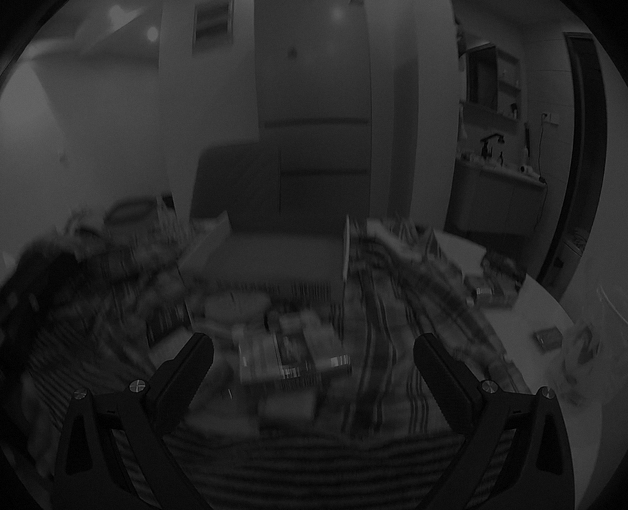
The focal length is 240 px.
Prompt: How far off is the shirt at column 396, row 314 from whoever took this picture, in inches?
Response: 11.1 in

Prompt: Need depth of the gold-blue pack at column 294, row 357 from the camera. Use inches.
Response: 7.1 in

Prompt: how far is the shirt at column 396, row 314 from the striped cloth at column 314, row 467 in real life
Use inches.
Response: 8.3 in

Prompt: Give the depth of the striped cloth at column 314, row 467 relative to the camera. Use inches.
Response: 4.3 in

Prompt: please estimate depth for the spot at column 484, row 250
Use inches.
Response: 16.7 in

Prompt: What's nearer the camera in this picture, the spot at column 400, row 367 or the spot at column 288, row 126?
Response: the spot at column 400, row 367

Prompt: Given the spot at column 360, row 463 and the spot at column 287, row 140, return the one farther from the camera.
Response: the spot at column 287, row 140

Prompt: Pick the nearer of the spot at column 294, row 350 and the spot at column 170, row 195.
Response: the spot at column 294, row 350

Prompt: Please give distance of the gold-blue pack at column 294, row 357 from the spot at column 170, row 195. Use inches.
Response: 129.1 in

